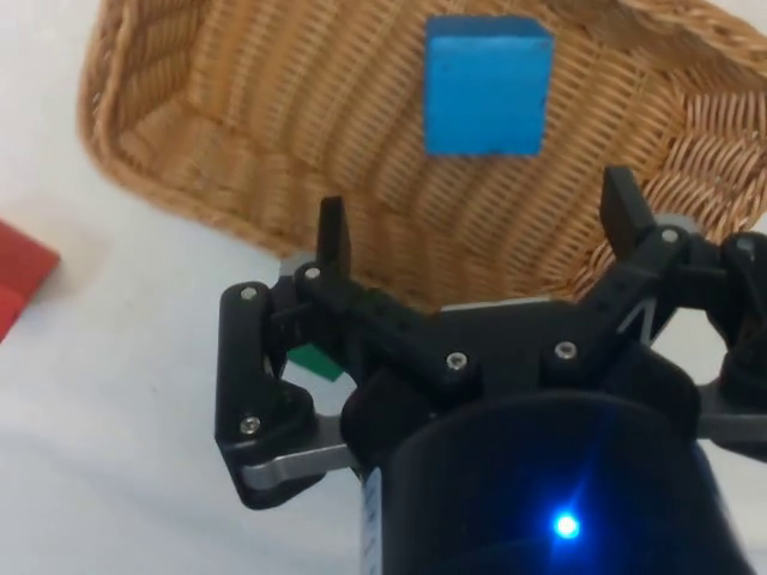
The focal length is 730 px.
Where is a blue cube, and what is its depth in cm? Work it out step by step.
Pixel: (488, 62)
Endpoints: (426, 84), (548, 87)
Size in the image = √((548 − 426)² + (87 − 84)²) = 122 px
True size ≈ 5.1 cm
Distance from the camera = focal length × true size / size in the image = 730 × 5.1 / 122 = 30.5 cm
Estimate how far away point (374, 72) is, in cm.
35.6
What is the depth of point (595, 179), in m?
0.384
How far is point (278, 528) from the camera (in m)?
0.571
